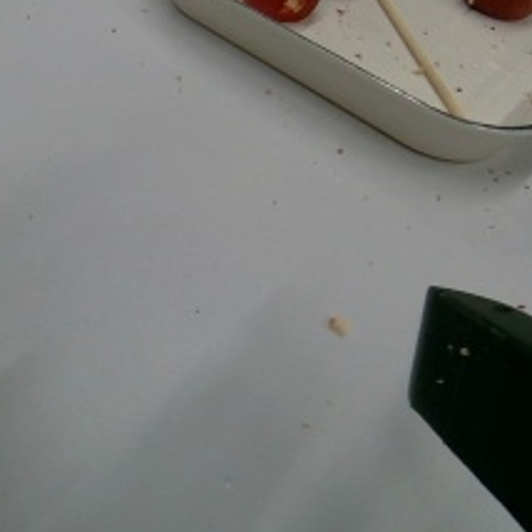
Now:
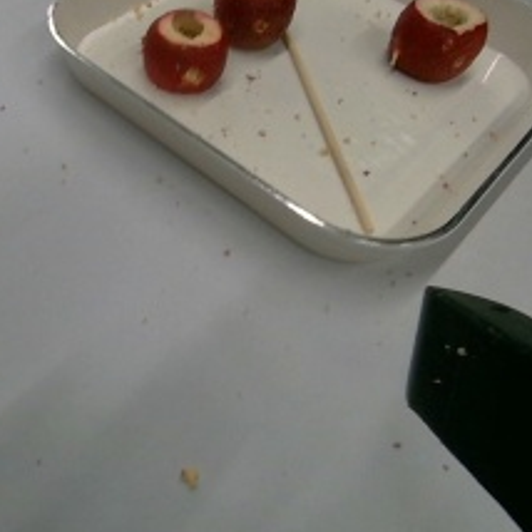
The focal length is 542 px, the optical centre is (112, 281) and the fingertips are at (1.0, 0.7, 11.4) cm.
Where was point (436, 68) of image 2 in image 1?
[514, 4]
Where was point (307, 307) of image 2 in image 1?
[419, 196]
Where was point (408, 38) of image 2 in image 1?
out of view
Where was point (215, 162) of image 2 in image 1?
[329, 66]
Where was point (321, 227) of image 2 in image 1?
[440, 115]
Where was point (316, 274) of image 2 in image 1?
[424, 171]
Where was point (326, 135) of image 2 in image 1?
[418, 58]
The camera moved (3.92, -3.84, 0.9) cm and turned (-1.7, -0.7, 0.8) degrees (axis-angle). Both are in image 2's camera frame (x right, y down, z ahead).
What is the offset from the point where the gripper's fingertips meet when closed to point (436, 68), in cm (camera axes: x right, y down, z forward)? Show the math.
Match in image 1: (514, 4)
Lens distortion: small
Without the rotation = (514, 4) rotated by (1.7, 0.7, -0.8) degrees = (527, -25)
Parallax in y = -25 − 68 = -93 px
Pixels from centre = -25 − 281 = -306 px
Depth = (focal length × move down − pixels from centre × move ahead) ÷ parallax = (542 × (-3.84) − (-306) × 0.9) ÷ (-93) = (-2081.28 − (-275.4)) ÷ (-93) = -1805.88 ÷ (-93) = 19.4 cm
Right of the camera = (x − centre x) × depth ÷ focal length = (436 − 112) × 19.4 ÷ 542 = 11.6 cm
Down from the camera = (y − centre y) × depth ÷ focal length = (68 − 281) × 19.4 ÷ 542 = -7.6 cm
Offset = (right, down, depth) − fingertips = (11.6, -7.6, 19.4) − (1.0, 0.7, 11.4) = (10.6, -8.3, 8.0) cm
Between the fingers? no
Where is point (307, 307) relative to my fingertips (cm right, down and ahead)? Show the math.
Match in image 1: (419, 196)
Lens distortion: small
Without the rotation = (419, 196) rotated by (1.7, 0.7, -0.8) degrees = (428, 174)
Parallax in y = 174 − 307 = -133 px
Pixels from centre = 174 − 281 = -107 px
Depth = (focal length × move down − pixels from centre × move ahead) ÷ parallax = (542 × (-3.84) − (-107) × 0.9) ÷ (-133) = (-2081.28 − (-96.3)) ÷ (-133) = -1984.98 ÷ (-133) = 14.9 cm
Right of the camera = (x − centre x) × depth ÷ focal length = (307 − 112) × 14.9 ÷ 542 = 5.4 cm
Down from the camera = (y − centre y) × depth ÷ focal length = (307 − 281) × 14.9 ÷ 542 = 0.7 cm
Offset = (right, down, depth) − fingertips = (5.4, 0.7, 14.9) − (1.0, 0.7, 11.4) = (4.4, 0.0, 3.5) cm
Between the fingers? no
